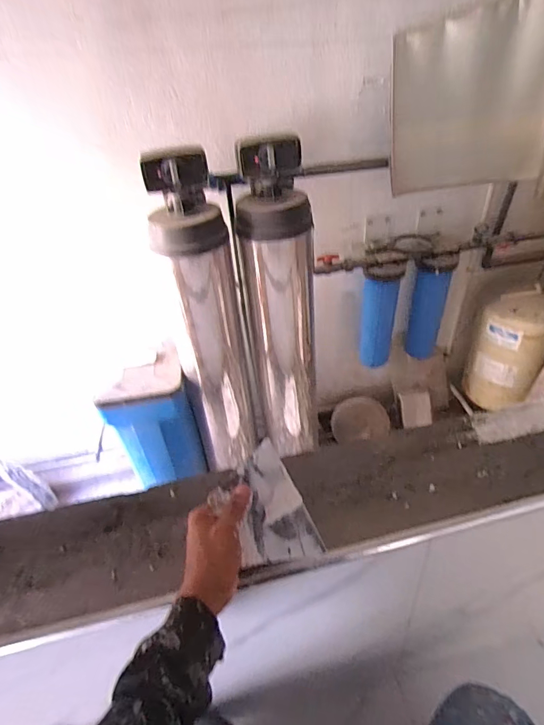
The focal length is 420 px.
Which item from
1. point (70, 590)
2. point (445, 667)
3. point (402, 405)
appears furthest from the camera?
point (402, 405)

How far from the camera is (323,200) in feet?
6.368

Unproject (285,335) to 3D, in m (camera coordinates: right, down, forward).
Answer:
(0.057, -0.115, 1.773)

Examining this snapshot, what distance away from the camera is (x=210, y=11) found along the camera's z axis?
4.853 feet

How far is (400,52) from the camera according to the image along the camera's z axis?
1486 millimetres

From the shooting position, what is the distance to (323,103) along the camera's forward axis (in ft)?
5.572

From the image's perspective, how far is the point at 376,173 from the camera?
189.5cm

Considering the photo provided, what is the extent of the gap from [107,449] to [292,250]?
164.8cm

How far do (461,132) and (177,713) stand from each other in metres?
1.931

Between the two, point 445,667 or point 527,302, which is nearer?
point 445,667

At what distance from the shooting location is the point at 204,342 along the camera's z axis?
1726mm

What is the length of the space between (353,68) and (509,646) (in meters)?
1.897

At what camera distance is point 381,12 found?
1539 millimetres

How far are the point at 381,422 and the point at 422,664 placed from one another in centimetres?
186.1

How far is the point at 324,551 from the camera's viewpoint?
487mm

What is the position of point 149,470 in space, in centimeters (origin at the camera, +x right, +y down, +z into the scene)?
(-58.8, 51.7, 201.1)

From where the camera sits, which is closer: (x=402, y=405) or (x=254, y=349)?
(x=254, y=349)

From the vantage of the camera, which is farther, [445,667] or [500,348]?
[500,348]

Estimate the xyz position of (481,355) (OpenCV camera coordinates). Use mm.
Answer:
(1139, -36, 2287)

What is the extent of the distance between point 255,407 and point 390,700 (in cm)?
137.9

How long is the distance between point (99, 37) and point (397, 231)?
144.7 cm

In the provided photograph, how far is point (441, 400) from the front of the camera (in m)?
2.589

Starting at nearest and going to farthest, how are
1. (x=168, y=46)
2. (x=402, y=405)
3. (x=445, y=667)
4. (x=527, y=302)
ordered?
1. (x=445, y=667)
2. (x=168, y=46)
3. (x=527, y=302)
4. (x=402, y=405)
